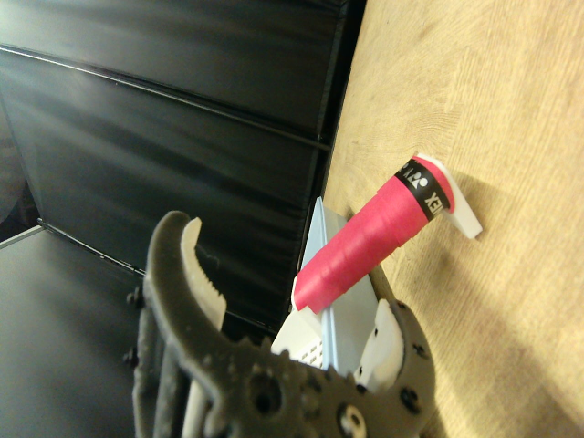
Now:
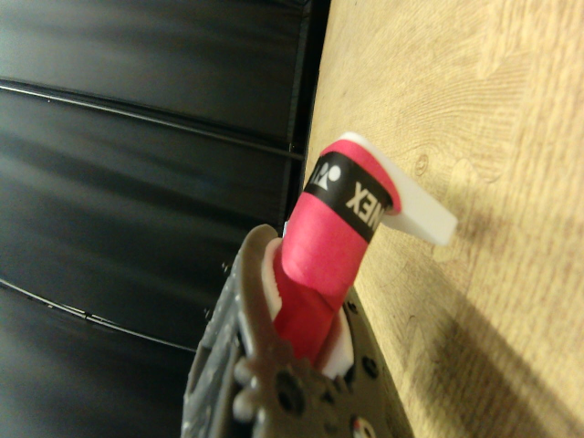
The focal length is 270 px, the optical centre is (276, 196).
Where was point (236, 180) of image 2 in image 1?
[269, 163]
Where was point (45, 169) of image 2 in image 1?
[106, 141]
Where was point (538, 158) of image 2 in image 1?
[456, 155]
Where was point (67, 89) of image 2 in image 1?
[130, 74]
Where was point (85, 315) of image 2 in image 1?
[133, 268]
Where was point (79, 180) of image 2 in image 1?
[135, 153]
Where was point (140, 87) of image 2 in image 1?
[192, 76]
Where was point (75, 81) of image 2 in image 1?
[137, 67]
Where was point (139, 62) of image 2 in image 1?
[193, 54]
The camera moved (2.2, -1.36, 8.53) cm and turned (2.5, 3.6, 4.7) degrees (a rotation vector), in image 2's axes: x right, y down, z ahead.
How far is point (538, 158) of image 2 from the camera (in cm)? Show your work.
Same point in image 1: (456, 155)
Lens distortion: small
With the camera's turn undone = (456, 155) rotated by (-2.5, -3.6, -4.7) degrees = (428, 155)
Parallax in x = 428 − 538 = -110 px
Pixels from centre = 428 − 276 = 152 px
Depth = (focal length × move right − pixels from centre × move ahead) ÷ parallax = (270 × 2.2 − 152 × 8.53) ÷ (-110) = (594 − 1296.56) ÷ (-110) = -702.56 ÷ (-110) = 6.4 cm
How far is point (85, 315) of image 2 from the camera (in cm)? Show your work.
Same point in image 1: (133, 268)
Lens distortion: small
With the camera's turn undone = (133, 268) rotated by (-2.5, -3.6, -4.7) degrees = (116, 296)
Parallax in x = 116 − 85 = 31 px
Pixels from centre = 116 − 276 = -160 px
Depth = (focal length × move right − pixels from centre × move ahead) ÷ parallax = (270 × 2.2 − (-160) × 8.53) ÷ 31 = (594 − (-1364.8)) ÷ 31 = 1958.8 ÷ 31 = 63.2 cm
